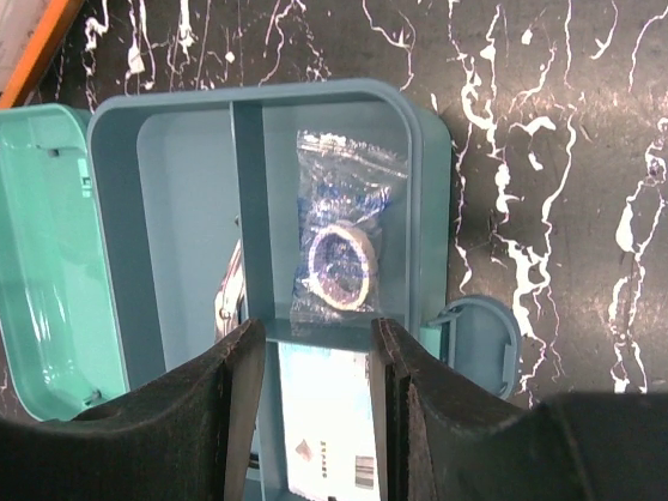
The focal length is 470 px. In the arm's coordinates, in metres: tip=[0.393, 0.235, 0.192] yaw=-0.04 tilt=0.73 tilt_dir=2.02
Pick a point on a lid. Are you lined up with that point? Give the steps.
Lid: at (480, 346)
Going straight down, the gripper lands at: (370, 282)
Error right in the image ≈ 0.047 m
Error up in the image ≈ -0.024 m
Image right, in the arm's axes = (cos(yaw), sin(yaw)) = (cos(-0.04), sin(-0.04)) = (0.999, -0.040)
Image up, in the arm's axes = (-sin(yaw), cos(yaw)) = (0.040, 0.999)
Move = error right · image right + error up · image up = 0.047 · (0.999, -0.040) + (-0.024) · (0.040, 0.999) = (0.046, -0.026) m
Target = tip + move = (0.393, 0.235) + (0.046, -0.026) = (0.439, 0.209) m
Distance to move = √(0.046² + (-0.026)²) = 0.053 m
Lined up (within 0.02 m)? 0.053 ≥ 0.02, so no
